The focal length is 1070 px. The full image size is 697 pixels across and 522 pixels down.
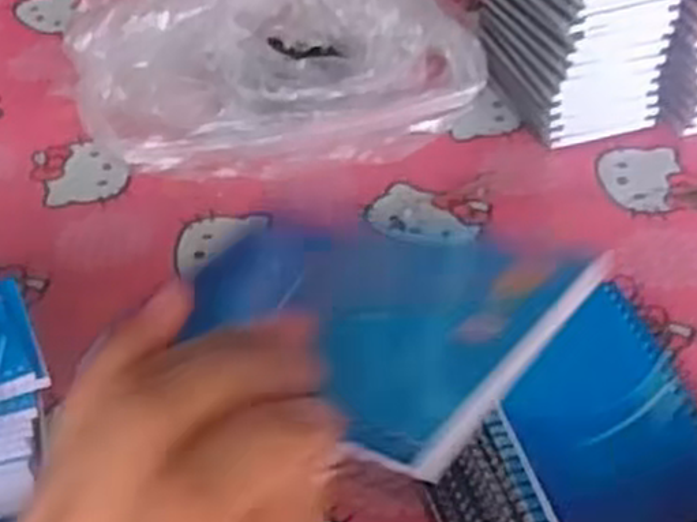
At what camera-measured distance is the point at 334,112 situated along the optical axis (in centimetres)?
83.2

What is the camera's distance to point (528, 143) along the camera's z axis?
2.796 ft

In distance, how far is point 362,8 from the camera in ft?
2.675

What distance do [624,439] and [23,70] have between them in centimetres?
66.7

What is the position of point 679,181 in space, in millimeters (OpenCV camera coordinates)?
(246, -59, 811)

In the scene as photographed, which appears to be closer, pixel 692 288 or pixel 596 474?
pixel 596 474

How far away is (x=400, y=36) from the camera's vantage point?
79.9 centimetres

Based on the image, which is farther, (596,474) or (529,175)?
(529,175)

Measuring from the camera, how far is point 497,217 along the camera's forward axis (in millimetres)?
781

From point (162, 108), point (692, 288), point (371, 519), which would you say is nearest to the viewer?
point (371, 519)

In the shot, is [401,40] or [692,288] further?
[401,40]

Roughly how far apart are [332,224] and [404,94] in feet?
0.486

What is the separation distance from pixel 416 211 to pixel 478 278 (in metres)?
0.076

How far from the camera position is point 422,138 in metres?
0.842

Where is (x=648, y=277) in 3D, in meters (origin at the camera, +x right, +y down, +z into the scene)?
(0.200, 0.011, 0.730)

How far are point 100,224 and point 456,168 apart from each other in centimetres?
27.1

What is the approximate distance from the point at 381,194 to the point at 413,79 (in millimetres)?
120

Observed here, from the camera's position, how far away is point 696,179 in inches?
31.99

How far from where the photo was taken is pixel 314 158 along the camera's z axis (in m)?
0.797

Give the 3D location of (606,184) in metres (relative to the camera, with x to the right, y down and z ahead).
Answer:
(0.192, -0.057, 0.812)

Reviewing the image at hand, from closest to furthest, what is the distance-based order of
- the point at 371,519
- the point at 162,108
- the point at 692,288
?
the point at 371,519
the point at 692,288
the point at 162,108

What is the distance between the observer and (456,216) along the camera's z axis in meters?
0.778

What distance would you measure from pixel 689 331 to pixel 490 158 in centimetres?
21.5
